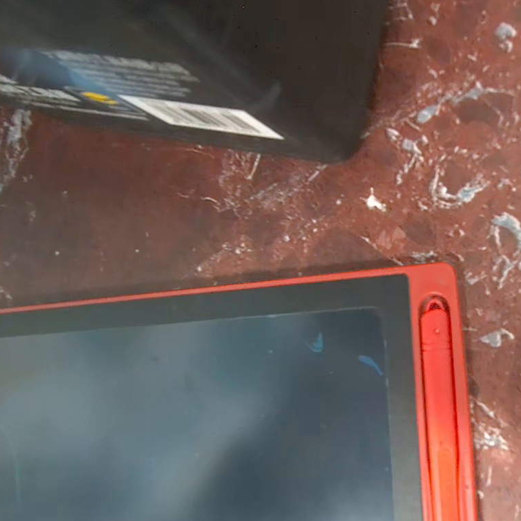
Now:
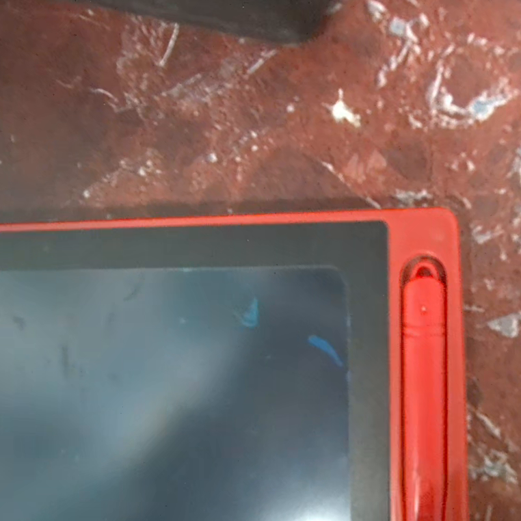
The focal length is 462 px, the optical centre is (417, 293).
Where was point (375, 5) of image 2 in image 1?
[391, 131]
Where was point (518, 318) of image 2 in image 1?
[500, 334]
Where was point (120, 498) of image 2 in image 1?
[228, 481]
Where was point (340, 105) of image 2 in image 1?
[371, 198]
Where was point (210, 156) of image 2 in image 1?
[285, 238]
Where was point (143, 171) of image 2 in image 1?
[238, 250]
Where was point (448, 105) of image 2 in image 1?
[444, 194]
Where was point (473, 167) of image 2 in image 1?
[463, 233]
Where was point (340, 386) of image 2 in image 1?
[381, 389]
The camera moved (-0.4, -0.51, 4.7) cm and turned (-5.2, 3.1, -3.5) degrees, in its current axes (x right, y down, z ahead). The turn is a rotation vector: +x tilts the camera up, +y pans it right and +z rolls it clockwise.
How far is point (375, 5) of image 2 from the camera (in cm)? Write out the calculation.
In image 1: (391, 131)
Lens distortion: small, but non-square pixels can throw off triangulation
Depth by eye ≈ 10.5 cm
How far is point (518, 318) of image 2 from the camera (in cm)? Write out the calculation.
In image 1: (500, 334)
Lens distortion: small
Without the rotation = (500, 334) rotated by (5.2, -3.1, 3.5) degrees = (473, 296)
Shift in x = 473 - 518 = -45 px
Pixels from centre = 473 - 417 = 56 px
Depth = (focal length × move right - pixels from centre × move ahead) / shift = (462 × (-0.4) - 56 × 4.7) / (-45) = (-184.8 - 263.2) / (-45) = -448 / (-45) = 10.0 cm
